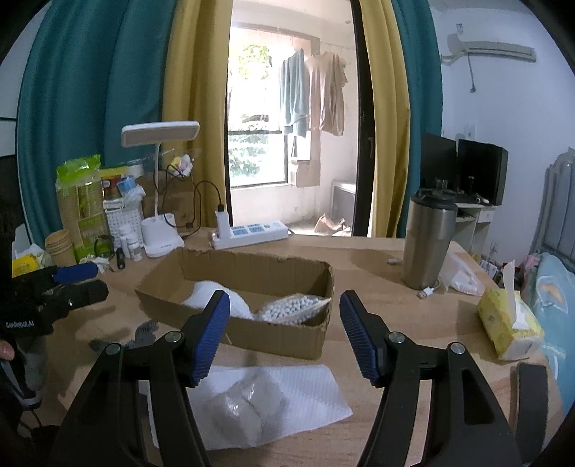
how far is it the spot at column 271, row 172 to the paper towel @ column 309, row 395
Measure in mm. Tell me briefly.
Approximately 2487 mm.

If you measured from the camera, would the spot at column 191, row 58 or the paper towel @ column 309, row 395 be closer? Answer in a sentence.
That would be the paper towel @ column 309, row 395.

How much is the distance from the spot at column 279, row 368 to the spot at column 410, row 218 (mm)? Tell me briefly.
About 297 mm, straight-line.

